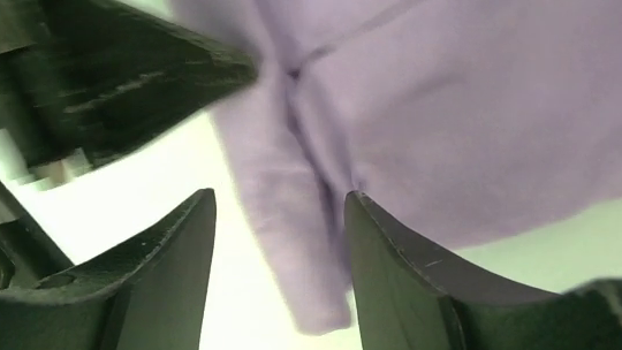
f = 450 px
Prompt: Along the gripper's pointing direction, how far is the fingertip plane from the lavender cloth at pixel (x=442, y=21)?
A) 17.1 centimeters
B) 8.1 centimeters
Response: B)

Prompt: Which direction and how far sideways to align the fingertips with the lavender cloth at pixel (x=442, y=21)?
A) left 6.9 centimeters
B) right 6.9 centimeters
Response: B)

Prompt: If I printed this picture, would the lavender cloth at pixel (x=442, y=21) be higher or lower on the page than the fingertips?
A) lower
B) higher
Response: B)

